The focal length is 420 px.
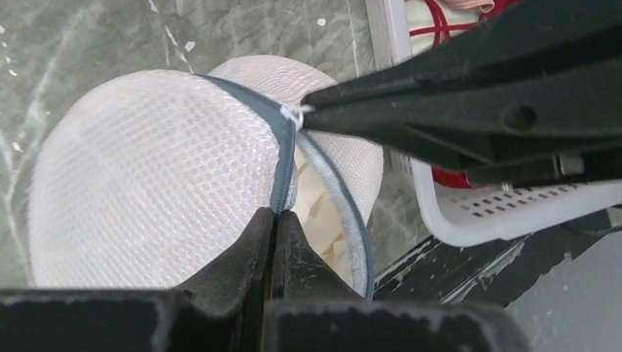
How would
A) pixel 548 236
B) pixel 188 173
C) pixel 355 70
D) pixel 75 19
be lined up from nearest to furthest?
pixel 188 173, pixel 75 19, pixel 355 70, pixel 548 236

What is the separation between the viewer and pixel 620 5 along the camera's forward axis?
11.2 cm

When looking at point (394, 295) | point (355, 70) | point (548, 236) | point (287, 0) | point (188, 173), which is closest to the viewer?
point (188, 173)

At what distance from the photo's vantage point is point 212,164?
0.164 metres

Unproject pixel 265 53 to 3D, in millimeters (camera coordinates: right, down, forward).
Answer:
(-38, -100, 341)

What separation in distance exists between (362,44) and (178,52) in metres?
0.157

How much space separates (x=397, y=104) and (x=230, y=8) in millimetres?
230

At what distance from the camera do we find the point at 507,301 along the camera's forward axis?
44.2 centimetres

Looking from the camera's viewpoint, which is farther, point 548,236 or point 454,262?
point 548,236

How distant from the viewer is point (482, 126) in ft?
0.454

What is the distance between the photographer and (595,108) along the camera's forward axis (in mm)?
118

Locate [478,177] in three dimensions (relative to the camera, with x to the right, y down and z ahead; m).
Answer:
(0.073, 0.001, 0.186)

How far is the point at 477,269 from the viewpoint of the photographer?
0.426 m

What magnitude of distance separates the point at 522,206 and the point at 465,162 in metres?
0.163

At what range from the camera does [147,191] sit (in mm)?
174

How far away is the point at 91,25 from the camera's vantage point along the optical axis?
0.298 meters

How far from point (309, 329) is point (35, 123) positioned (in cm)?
33.0

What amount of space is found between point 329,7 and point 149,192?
0.250 m

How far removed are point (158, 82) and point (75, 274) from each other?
0.097m

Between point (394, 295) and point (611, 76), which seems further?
point (394, 295)

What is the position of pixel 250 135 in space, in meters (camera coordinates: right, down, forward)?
(-0.023, -0.016, 0.160)

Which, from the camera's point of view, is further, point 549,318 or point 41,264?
point 549,318

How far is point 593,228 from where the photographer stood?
46.9 centimetres
